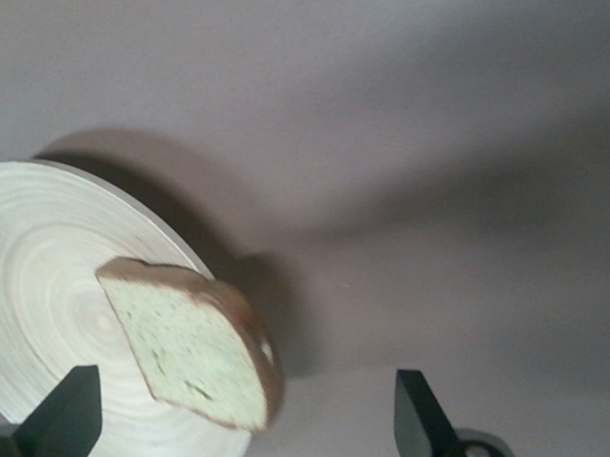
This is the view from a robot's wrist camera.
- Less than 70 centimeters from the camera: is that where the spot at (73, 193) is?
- Yes.
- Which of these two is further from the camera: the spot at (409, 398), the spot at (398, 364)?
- The spot at (398, 364).
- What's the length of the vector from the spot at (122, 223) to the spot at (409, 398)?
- 25.5 centimeters.
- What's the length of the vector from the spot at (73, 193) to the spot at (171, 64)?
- 11.1 centimeters.
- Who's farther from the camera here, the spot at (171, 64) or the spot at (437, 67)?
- The spot at (171, 64).
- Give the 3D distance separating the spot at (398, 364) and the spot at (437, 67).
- 19.0 centimeters.
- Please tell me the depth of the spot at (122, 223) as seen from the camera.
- 33.3 centimeters.
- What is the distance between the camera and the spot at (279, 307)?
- 35.0 centimeters.
